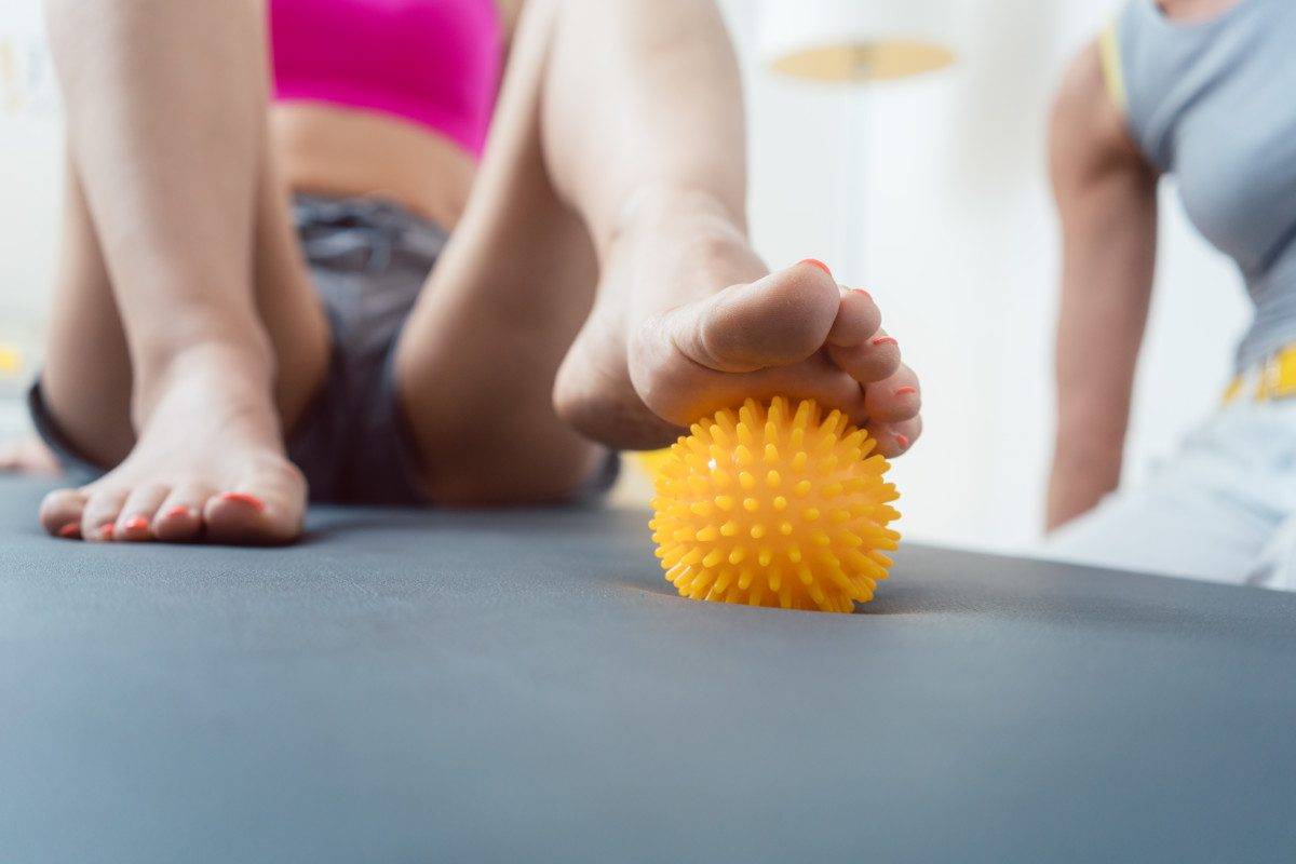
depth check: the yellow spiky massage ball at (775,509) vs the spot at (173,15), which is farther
The spot at (173,15).
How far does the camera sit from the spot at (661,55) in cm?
75.9 centimeters.
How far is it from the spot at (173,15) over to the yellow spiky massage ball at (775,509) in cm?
41.4 centimeters.
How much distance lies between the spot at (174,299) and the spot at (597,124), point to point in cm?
22.3 centimeters.
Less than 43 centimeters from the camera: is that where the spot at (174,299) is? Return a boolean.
False
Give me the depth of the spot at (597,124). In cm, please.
75.7 centimeters.
